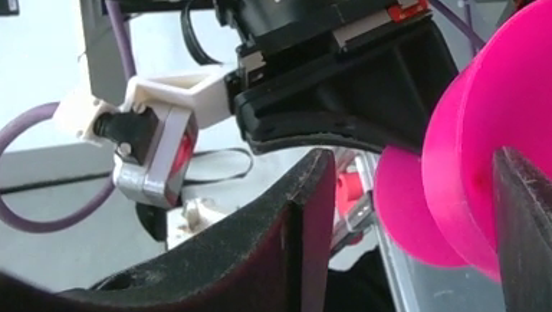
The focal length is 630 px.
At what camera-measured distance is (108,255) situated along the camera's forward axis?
110.07 inches

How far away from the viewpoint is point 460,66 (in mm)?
623

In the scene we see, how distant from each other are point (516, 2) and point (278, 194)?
46.1cm

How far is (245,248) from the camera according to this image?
0.292 feet

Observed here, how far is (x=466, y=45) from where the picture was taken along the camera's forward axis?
61.7cm

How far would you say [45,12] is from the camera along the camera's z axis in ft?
9.317

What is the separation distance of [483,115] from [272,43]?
144 mm

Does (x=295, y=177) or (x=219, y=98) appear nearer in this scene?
(x=295, y=177)

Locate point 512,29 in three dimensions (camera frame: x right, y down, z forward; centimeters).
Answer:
(5.7, -3.1, 14.3)

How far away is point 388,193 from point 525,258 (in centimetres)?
20.5

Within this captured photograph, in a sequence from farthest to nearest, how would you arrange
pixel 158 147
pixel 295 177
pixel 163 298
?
1. pixel 158 147
2. pixel 295 177
3. pixel 163 298

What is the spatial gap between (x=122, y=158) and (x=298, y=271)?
0.200 metres

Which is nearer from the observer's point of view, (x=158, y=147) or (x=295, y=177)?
(x=295, y=177)

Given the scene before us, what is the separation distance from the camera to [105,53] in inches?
48.28

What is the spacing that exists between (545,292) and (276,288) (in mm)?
36

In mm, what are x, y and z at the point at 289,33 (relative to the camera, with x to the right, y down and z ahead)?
(6, -54, 277)

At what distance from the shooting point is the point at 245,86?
11.21 inches

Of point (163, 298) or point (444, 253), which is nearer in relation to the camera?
point (163, 298)

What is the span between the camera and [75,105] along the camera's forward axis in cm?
28.6

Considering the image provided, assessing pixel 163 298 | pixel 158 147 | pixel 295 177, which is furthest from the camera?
pixel 158 147

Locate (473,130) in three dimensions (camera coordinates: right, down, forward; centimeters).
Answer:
(4.8, -0.6, 14.6)

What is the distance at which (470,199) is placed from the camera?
0.479 feet

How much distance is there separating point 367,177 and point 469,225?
794 mm
